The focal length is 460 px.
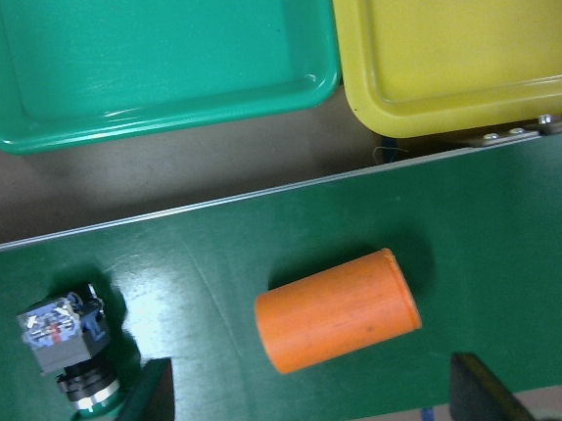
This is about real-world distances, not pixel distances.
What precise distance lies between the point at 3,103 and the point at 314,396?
29.0cm

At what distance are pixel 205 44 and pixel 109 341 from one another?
205mm

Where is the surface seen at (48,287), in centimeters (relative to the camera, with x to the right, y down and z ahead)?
(-14.3, 4.7, 27.9)

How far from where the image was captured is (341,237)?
0.267 metres

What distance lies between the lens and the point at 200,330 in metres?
0.281

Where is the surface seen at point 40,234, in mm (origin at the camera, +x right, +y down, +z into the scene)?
(-184, 18, 346)

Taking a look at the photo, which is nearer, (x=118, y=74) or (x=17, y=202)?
(x=118, y=74)

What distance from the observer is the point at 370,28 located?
30.7 cm

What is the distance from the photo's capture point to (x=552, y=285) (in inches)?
10.47

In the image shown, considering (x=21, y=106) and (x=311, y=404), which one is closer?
(x=311, y=404)

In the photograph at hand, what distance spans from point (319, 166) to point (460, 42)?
0.415ft

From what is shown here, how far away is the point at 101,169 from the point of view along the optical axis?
0.334 metres

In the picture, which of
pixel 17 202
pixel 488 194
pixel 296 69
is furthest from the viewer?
pixel 17 202

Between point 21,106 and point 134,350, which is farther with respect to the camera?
point 21,106

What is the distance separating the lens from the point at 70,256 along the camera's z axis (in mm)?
275

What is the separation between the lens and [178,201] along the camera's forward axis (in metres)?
0.337

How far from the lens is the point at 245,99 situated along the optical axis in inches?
11.97

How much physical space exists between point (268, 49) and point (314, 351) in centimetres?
20.1

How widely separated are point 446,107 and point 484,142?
0.047 metres

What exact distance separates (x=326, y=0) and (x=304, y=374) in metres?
0.234

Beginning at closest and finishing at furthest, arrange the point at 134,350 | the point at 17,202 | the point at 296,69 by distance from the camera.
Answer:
the point at 134,350 < the point at 296,69 < the point at 17,202

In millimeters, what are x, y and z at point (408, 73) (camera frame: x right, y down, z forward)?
(88, -94, 312)

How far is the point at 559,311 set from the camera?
0.268 metres
